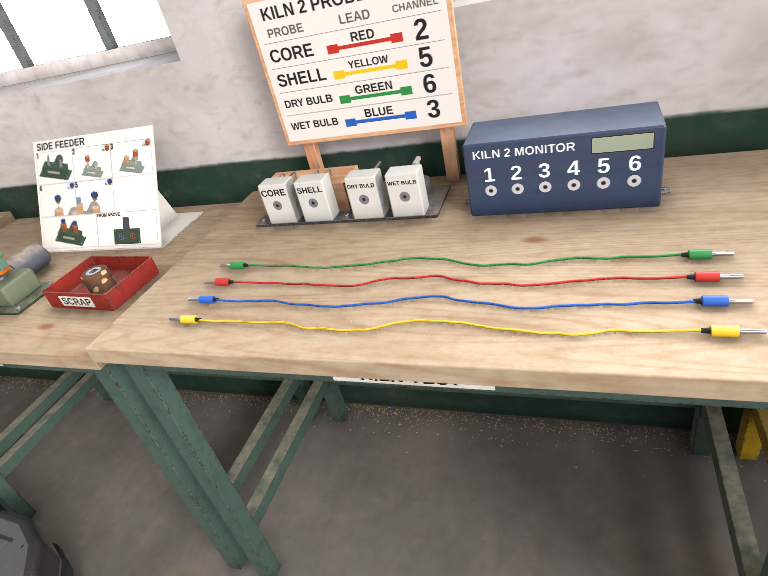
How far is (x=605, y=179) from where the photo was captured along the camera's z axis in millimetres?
947

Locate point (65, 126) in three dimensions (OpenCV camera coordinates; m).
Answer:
(-0.926, -0.469, 1.544)

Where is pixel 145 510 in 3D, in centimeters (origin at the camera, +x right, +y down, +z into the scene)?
(-76.8, 71.6, 171.0)

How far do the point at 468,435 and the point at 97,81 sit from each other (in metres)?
1.477

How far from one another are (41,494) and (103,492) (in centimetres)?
25.3

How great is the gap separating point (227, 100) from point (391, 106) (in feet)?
1.505

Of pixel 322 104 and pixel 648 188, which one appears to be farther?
pixel 322 104

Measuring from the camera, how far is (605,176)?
94.4 cm

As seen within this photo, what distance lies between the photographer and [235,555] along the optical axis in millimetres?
1442

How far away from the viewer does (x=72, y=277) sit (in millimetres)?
1240

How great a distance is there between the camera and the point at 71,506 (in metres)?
1.790

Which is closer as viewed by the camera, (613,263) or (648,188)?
(613,263)

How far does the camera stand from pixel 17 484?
76.00 inches

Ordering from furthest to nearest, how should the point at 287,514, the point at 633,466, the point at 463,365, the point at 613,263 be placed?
the point at 287,514 > the point at 633,466 > the point at 613,263 > the point at 463,365

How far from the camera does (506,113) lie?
116.5cm

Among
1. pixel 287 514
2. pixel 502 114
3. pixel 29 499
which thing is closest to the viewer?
pixel 502 114

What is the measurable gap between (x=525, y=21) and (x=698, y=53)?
0.328 m

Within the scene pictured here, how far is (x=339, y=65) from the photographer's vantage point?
1.137 meters

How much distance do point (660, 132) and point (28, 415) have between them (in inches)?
83.52

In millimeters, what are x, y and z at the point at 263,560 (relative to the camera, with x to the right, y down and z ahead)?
(-312, 705, 1374)

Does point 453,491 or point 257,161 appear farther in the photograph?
point 453,491

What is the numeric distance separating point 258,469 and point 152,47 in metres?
1.337

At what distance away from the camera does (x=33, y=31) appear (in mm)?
1658
